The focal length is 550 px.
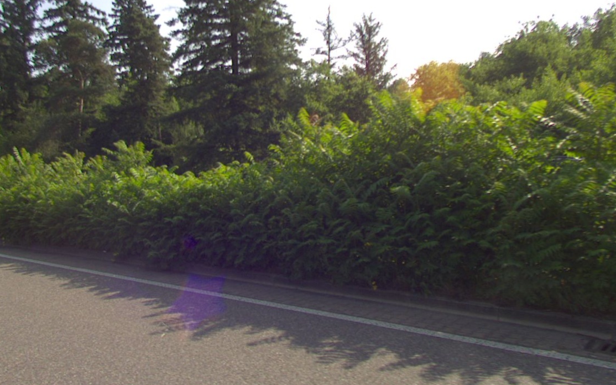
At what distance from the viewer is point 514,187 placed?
6.57 metres

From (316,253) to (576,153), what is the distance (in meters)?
3.25

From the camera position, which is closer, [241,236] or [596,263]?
[596,263]

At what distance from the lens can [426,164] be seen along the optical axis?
730 centimetres

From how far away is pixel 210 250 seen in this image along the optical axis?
8713 mm

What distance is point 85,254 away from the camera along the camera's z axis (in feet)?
34.5

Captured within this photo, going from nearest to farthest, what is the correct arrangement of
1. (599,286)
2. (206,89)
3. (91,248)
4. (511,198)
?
(599,286) → (511,198) → (91,248) → (206,89)

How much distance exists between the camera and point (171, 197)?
948 centimetres

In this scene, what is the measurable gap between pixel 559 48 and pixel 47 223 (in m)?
44.1

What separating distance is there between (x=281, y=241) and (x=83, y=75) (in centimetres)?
5495

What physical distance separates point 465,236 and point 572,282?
117 cm

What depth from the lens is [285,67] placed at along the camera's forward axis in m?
43.7

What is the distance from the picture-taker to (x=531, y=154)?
6.78m

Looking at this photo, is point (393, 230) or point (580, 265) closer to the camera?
point (580, 265)

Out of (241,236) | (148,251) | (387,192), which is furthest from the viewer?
(148,251)

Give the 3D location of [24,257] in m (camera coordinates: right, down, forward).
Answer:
(-5.79, 1.30, 10.74)

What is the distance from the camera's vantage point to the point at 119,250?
32.1ft

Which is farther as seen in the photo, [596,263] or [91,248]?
[91,248]

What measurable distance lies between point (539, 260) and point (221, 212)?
15.6ft

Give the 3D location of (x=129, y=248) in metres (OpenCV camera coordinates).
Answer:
(-3.16, 0.96, 9.47)

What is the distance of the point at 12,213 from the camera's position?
40.6 ft

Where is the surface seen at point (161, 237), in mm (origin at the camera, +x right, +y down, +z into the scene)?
(-2547, 751, 9334)

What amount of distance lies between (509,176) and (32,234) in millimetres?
9914
